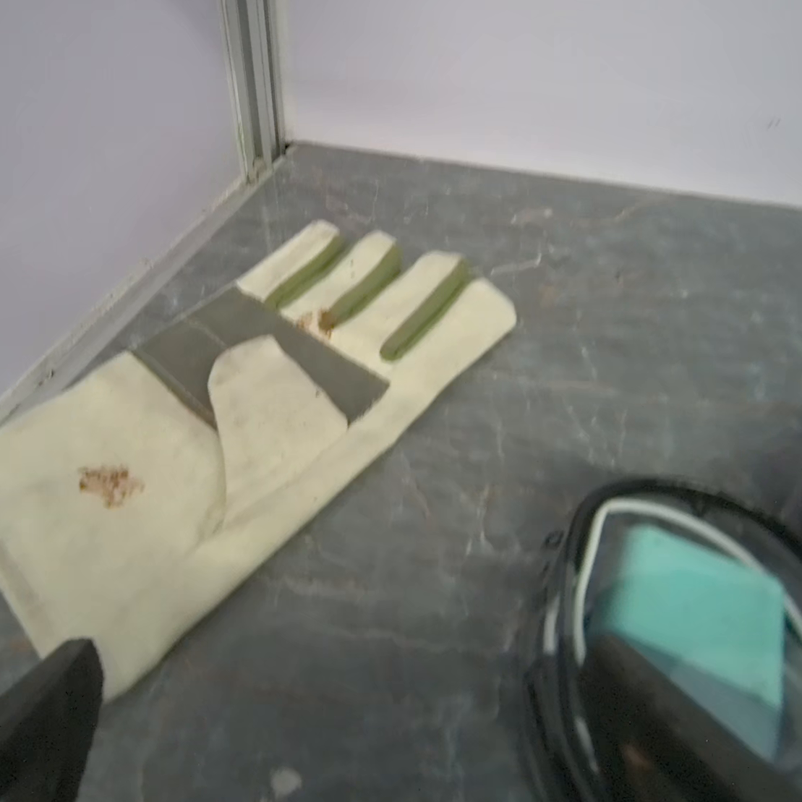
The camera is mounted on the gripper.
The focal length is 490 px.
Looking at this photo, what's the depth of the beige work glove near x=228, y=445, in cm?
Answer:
Around 20.6 cm.
